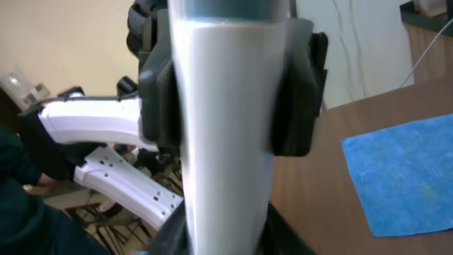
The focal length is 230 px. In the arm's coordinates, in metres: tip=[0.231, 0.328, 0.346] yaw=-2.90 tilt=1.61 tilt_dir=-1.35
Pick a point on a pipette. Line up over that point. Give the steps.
Pipette: pixel (223, 127)
Going straight down, the gripper lands: below the picture
Offset right in the picture ≈ 0.019 m
Offset up in the picture ≈ -0.027 m (as if seen from straight overhead; perspective puts the point's pixel above the landing spot)
Picture right, in the arm's axes = (cos(yaw), sin(yaw)) = (cos(-2.90), sin(-2.90)) = (-0.971, -0.239)
Picture up, in the arm's axes = (-sin(yaw), cos(yaw)) = (0.239, -0.971)
Move = offset right × picture right + offset up × picture up = 0.019 × (-0.971, -0.239) + (-0.027) × (0.239, -0.971) = (-0.025, 0.022) m
Goal = tip + move = (0.231, 0.328) + (-0.025, 0.022) = (0.206, 0.350) m
Length of the move = √((-0.025)² + 0.022²) = 0.033 m
Lined up before the move (within 0.02 m)? 0.033 ≥ 0.02, so no
